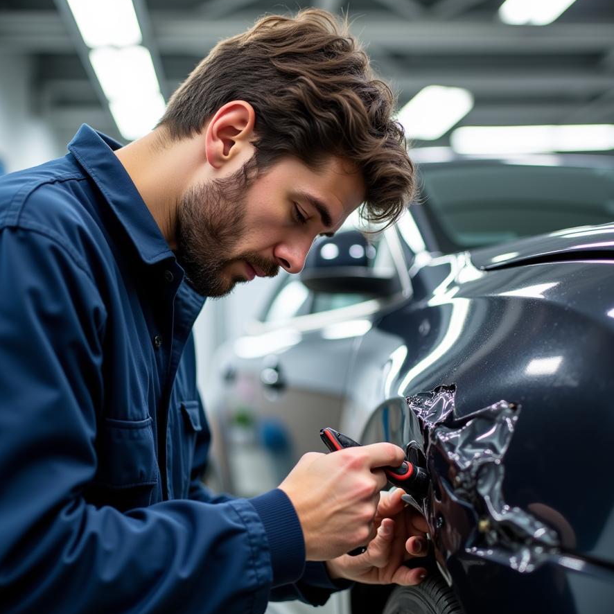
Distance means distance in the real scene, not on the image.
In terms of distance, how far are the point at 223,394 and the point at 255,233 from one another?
174 centimetres

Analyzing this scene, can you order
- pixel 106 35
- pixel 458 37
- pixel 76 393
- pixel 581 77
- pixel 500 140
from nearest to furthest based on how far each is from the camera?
pixel 76 393
pixel 106 35
pixel 458 37
pixel 581 77
pixel 500 140

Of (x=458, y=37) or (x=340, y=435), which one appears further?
(x=458, y=37)

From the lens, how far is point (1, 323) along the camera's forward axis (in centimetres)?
85

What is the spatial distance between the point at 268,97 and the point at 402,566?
0.76 metres

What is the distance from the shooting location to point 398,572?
1.20 metres

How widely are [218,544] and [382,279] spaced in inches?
35.7

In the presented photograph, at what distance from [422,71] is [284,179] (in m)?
5.90

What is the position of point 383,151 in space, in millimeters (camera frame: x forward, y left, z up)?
(1289, -126, 255)

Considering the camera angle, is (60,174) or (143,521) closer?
(143,521)

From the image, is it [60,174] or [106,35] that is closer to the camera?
[60,174]

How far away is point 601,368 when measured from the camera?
86cm

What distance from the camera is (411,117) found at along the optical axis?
758 cm

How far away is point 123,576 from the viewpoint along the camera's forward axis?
85 centimetres

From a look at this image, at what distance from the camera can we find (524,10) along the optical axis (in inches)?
201

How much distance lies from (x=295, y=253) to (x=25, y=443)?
579mm

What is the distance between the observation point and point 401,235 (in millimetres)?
1824

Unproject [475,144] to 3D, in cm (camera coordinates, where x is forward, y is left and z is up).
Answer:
(856, -184, 177)

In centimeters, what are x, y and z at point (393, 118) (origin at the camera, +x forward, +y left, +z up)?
(139, -15, 33)

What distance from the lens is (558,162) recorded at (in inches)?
89.3

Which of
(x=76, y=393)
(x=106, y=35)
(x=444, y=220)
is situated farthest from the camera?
(x=106, y=35)

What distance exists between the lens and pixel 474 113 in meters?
8.27

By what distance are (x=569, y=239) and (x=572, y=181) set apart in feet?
3.85
